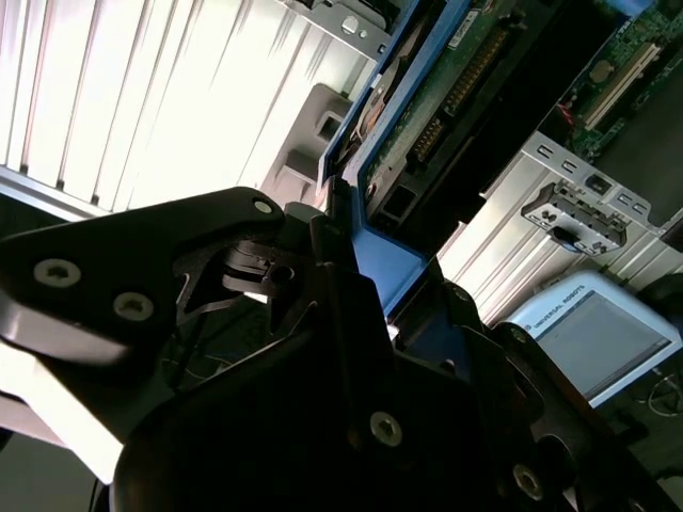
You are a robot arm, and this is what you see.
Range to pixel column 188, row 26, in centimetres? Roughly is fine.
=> Roughly 39 cm from the viewpoint.
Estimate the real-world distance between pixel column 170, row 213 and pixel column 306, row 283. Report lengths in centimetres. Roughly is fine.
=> My estimate is 3 cm.
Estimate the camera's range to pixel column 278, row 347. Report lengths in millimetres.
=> Roughly 81 mm.
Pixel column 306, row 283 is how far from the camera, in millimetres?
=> About 102 mm from the camera.
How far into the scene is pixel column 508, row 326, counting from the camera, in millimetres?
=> About 125 mm.
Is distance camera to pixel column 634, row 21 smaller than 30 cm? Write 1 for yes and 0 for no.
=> 0
